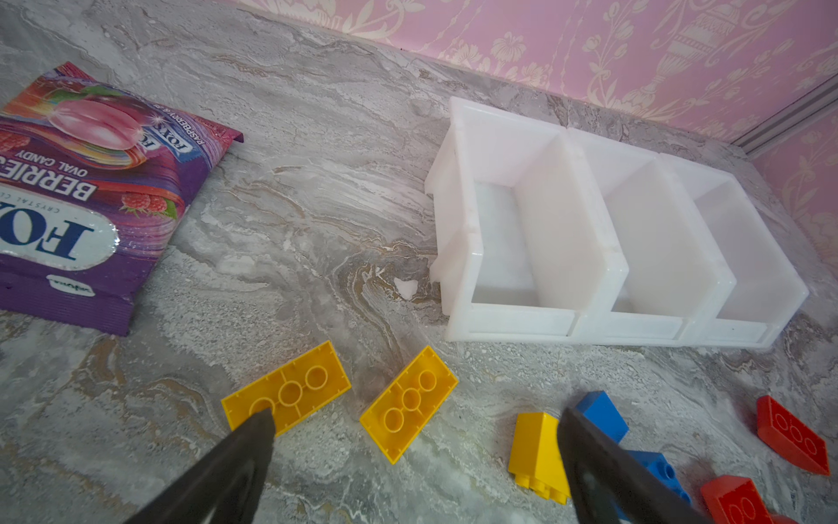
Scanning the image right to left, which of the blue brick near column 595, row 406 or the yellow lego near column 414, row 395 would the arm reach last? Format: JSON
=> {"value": "the yellow lego"}
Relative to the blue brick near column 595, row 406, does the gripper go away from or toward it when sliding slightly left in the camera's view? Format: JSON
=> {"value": "away from"}
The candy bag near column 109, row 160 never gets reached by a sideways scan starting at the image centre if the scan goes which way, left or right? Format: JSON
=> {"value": "right"}
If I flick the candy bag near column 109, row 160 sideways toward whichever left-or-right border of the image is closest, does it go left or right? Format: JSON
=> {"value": "left"}
